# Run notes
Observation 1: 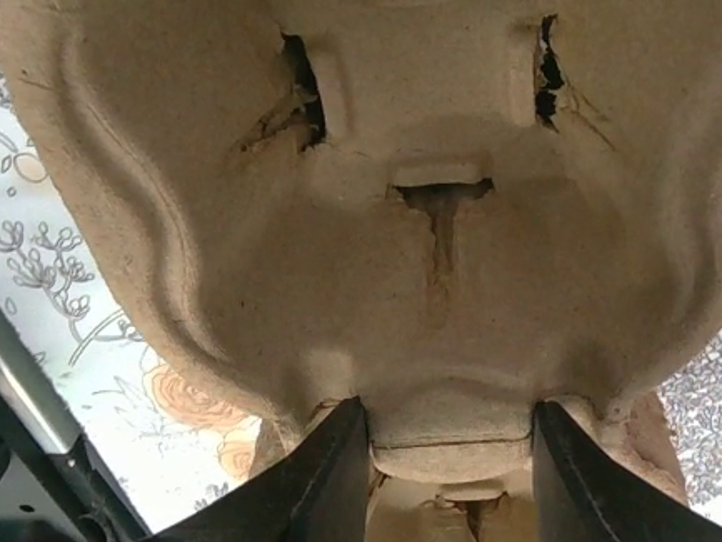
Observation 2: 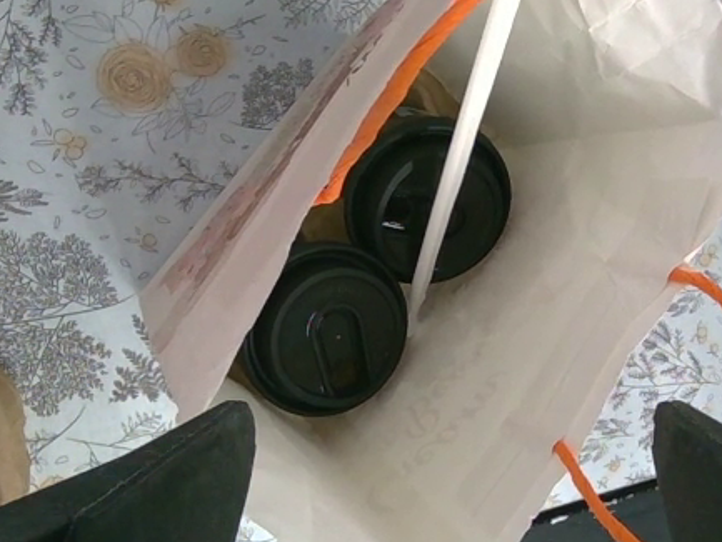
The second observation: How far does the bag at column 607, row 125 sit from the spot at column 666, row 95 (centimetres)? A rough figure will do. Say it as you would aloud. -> Five centimetres
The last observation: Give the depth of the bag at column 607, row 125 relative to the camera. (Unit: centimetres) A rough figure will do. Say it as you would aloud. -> Thirty-two centimetres
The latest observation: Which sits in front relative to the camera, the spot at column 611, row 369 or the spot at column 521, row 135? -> The spot at column 611, row 369
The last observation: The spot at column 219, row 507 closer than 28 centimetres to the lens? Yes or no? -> Yes
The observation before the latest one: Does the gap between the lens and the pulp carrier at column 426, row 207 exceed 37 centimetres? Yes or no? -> No
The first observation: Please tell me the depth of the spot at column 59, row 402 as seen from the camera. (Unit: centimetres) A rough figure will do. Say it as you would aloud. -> Twenty-eight centimetres
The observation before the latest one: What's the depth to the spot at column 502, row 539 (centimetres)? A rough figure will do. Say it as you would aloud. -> Fifteen centimetres
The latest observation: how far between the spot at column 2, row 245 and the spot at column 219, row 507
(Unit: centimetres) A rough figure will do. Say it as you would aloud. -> Thirty-six centimetres
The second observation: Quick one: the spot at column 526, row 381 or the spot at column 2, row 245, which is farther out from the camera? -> The spot at column 2, row 245
